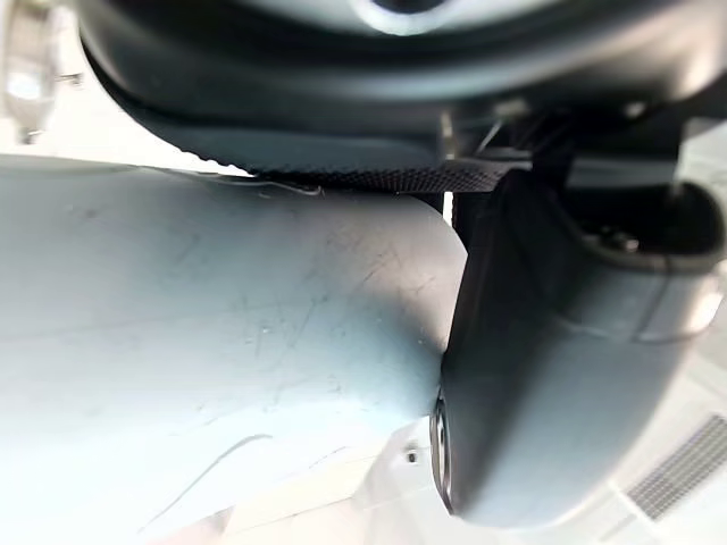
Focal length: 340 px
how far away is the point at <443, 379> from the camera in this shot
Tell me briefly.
Around 72 millimetres.
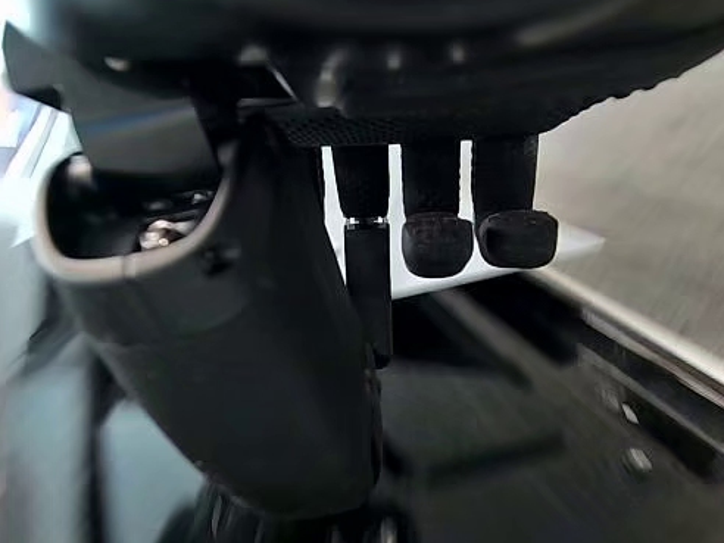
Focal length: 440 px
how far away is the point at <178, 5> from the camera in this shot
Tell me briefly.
Around 44 millimetres.
